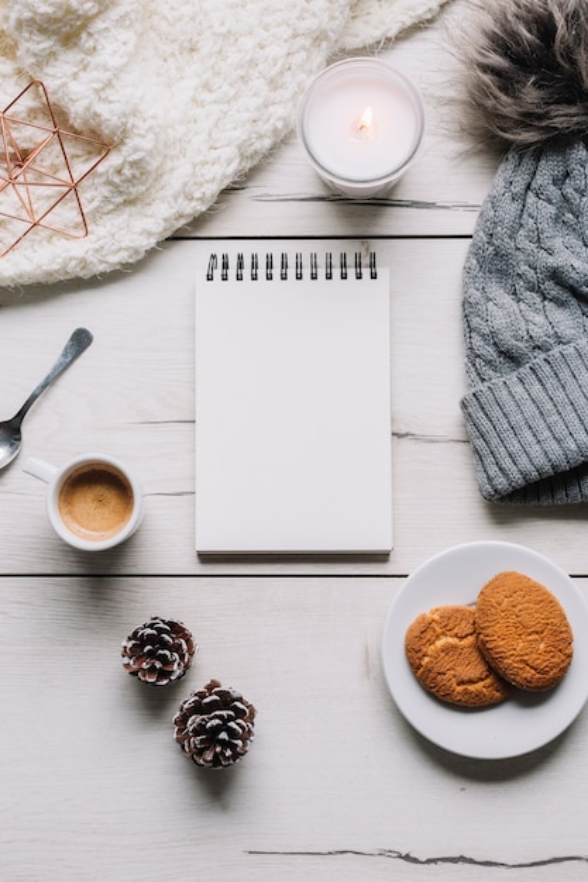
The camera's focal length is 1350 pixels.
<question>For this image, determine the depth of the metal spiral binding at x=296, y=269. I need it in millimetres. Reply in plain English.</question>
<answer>The metal spiral binding at x=296, y=269 is at a depth of 940 millimetres.</answer>
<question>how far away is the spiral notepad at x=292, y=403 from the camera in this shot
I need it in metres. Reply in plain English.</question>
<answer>From where the picture was taken, the spiral notepad at x=292, y=403 is about 0.93 metres away.</answer>
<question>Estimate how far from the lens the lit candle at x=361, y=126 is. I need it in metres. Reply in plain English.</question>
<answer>The z-distance from the camera to the lit candle at x=361, y=126 is 0.90 metres.</answer>
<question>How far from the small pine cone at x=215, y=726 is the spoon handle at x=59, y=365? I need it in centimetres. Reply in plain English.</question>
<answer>Measured point to point, the spoon handle at x=59, y=365 and the small pine cone at x=215, y=726 are 27 centimetres apart.</answer>
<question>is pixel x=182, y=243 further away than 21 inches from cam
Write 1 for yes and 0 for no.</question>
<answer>1</answer>
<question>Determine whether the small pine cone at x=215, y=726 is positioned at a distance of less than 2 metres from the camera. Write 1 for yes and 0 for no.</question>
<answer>1</answer>
